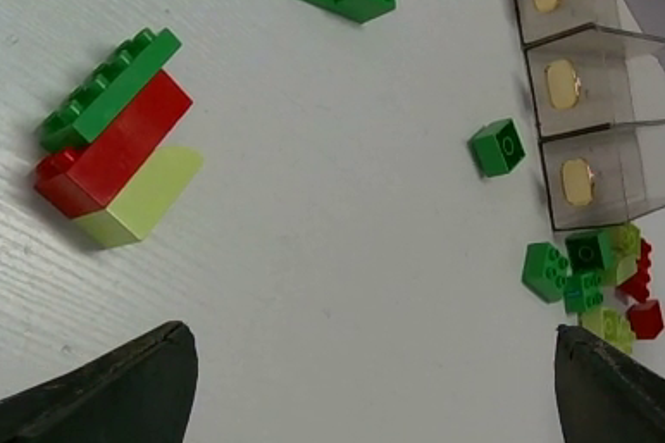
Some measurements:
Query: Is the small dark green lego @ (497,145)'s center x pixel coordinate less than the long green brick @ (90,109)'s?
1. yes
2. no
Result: 2.
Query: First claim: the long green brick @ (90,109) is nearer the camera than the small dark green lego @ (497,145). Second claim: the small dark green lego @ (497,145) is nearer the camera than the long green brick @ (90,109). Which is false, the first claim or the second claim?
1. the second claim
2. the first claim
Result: 1.
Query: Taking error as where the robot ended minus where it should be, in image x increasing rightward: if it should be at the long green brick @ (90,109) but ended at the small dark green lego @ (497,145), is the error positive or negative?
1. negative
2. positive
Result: 2.
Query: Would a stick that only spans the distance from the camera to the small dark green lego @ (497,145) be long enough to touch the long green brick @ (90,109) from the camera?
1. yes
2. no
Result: 1.
